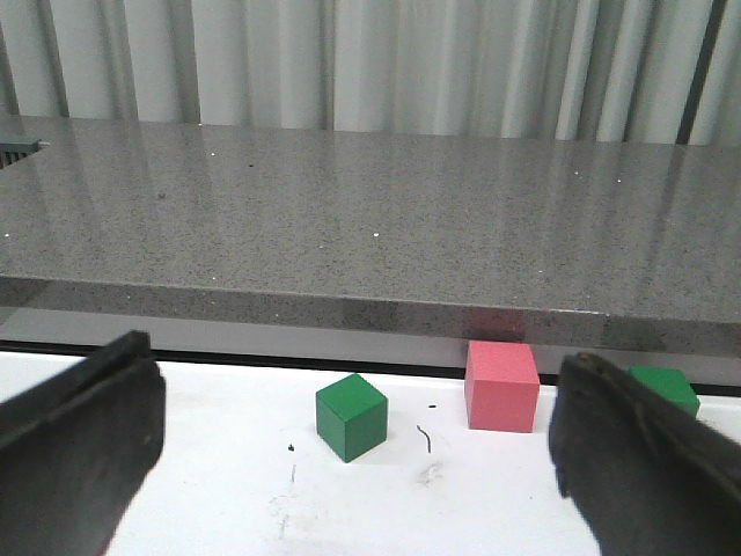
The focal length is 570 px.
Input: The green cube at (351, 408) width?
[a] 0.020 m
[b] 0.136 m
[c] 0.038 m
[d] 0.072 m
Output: d
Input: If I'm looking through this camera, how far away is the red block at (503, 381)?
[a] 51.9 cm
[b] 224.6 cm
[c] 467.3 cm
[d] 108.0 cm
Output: a
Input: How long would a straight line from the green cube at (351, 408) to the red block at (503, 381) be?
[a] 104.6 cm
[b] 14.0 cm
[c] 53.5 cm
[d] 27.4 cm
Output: b
